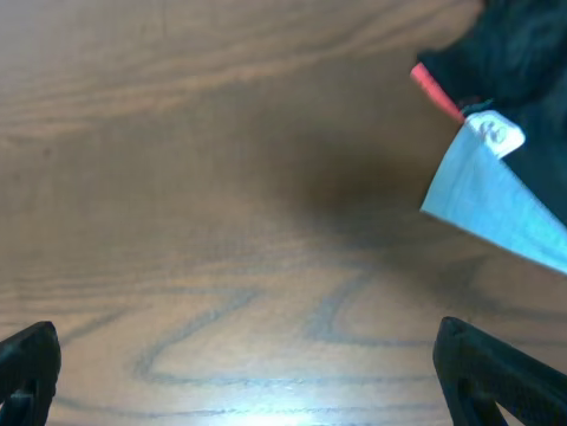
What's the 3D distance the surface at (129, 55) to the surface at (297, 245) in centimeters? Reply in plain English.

Estimated: 25 centimetres.

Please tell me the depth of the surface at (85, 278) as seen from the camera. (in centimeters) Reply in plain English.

I'd say 31 centimetres.

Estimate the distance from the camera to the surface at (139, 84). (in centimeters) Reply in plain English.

Looks like 35 centimetres.

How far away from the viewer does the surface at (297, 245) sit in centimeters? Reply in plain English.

The depth is 29 centimetres.

